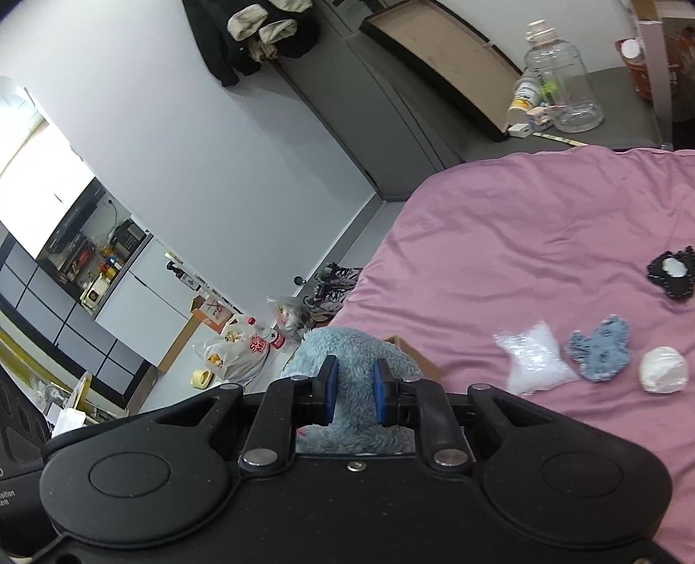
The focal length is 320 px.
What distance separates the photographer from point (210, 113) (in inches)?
44.73

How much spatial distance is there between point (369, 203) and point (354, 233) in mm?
197

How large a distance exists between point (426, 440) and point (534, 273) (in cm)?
33.3

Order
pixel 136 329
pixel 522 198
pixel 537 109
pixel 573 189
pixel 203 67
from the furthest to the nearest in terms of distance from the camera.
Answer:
pixel 136 329, pixel 203 67, pixel 537 109, pixel 522 198, pixel 573 189

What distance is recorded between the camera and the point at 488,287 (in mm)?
371

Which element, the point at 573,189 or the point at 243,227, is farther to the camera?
the point at 243,227

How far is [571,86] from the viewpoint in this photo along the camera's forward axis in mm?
412

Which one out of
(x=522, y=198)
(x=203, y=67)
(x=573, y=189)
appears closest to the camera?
(x=573, y=189)

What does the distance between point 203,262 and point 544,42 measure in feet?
4.411

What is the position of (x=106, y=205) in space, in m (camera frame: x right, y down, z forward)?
(-2.147, -0.692, 2.107)

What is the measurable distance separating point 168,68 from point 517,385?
1.548 m

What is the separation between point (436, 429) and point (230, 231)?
1.369m

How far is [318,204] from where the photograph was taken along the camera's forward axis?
4.990 feet

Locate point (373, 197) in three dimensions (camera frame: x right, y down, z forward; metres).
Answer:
(0.090, -0.478, 1.702)

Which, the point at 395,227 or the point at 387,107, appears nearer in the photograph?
the point at 395,227

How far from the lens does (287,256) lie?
1.466 m

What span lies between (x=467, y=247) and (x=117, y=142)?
4.271ft

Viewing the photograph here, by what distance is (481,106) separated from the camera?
0.599m

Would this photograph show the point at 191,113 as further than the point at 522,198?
Yes

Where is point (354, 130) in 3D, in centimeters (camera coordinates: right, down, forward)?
(-1.1, -73.4, 140.3)

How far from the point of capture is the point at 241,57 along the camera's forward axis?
1014 millimetres

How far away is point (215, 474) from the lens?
0.048 metres

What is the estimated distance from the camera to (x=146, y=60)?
35.15 inches
